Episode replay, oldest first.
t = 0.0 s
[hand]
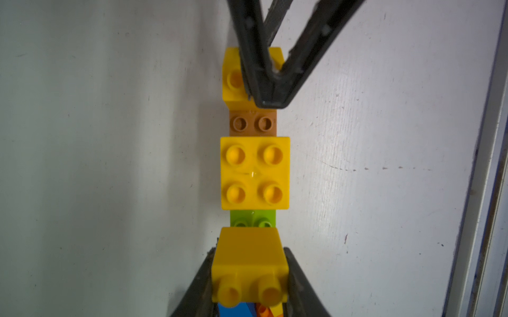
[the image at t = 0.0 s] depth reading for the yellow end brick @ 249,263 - 71 mm
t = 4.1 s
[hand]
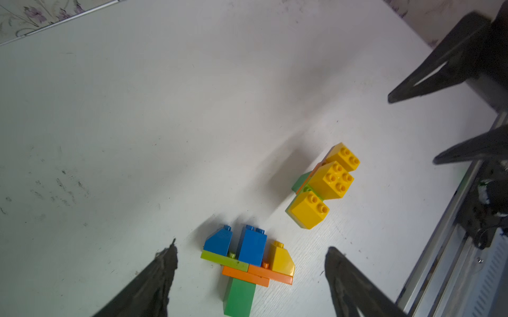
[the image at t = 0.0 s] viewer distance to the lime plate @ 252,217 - 107 mm
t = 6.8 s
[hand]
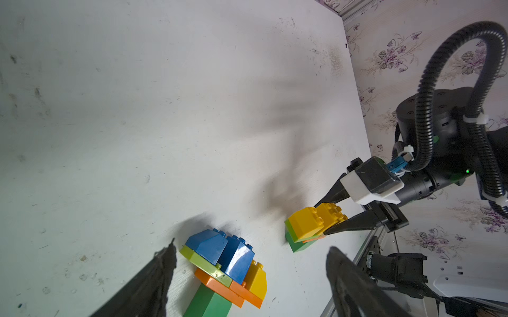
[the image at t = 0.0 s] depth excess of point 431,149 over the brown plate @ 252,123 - 81 mm
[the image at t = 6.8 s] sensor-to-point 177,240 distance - 211 mm
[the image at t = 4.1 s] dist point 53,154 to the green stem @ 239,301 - 323 mm
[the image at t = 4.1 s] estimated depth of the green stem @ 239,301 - 222 mm
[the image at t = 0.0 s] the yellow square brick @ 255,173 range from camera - 87 mm
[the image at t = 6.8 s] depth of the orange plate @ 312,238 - 292 mm
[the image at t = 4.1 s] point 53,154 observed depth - 255 mm
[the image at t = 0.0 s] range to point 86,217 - 179 mm
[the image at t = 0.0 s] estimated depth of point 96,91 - 170 mm
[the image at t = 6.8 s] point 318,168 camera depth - 431 mm
